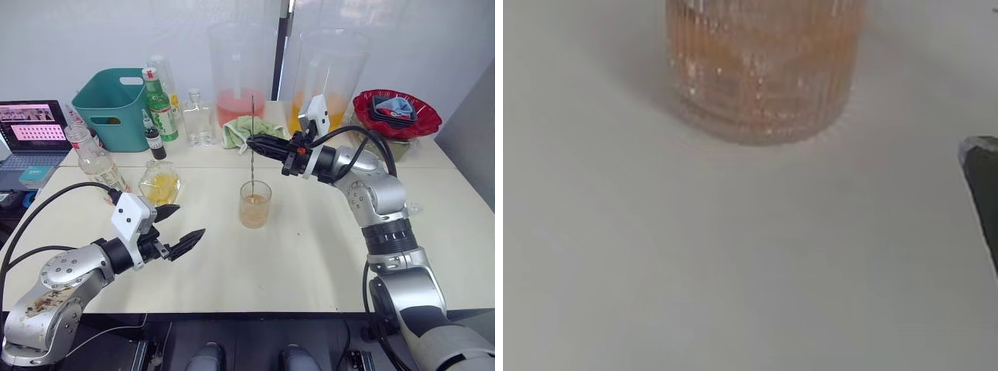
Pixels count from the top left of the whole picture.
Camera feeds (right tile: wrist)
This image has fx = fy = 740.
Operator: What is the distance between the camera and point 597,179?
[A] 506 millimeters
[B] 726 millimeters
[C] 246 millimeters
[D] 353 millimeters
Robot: [C] 246 millimeters
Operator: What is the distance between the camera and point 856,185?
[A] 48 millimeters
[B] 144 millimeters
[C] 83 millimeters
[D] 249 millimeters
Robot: [D] 249 millimeters
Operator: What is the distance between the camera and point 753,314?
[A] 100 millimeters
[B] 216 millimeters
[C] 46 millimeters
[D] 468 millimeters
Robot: [B] 216 millimeters
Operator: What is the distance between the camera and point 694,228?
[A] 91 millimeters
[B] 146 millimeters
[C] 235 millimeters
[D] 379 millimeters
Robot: [C] 235 millimeters
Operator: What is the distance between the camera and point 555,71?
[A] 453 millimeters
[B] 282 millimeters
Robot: [B] 282 millimeters
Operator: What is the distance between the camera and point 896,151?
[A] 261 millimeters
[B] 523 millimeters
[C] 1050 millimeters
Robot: [A] 261 millimeters
